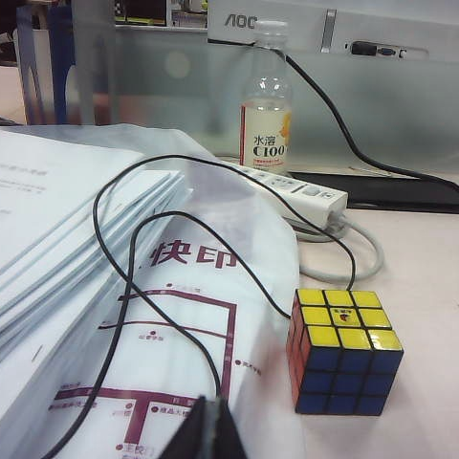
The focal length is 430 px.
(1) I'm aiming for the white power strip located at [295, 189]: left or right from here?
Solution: Right for the white power strip located at [295, 189].
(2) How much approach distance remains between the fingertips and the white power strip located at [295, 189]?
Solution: 0.383 m more.
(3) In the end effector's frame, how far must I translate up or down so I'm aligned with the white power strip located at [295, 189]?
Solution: Move the gripper 0.116 m down.
